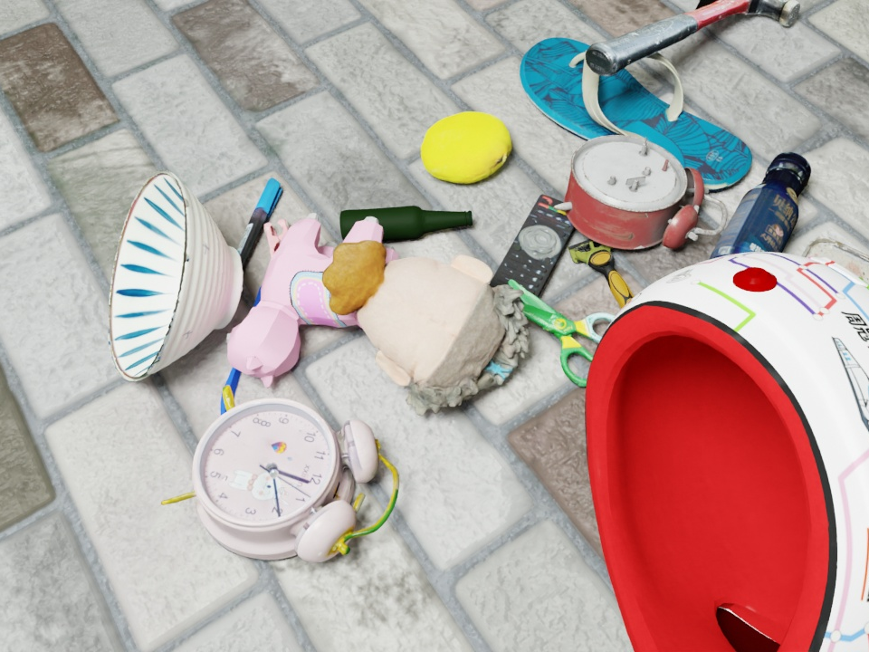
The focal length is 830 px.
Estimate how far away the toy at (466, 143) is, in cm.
84.3
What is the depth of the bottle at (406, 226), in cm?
79.1
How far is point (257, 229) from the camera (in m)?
0.79
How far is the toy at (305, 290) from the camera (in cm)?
71.3
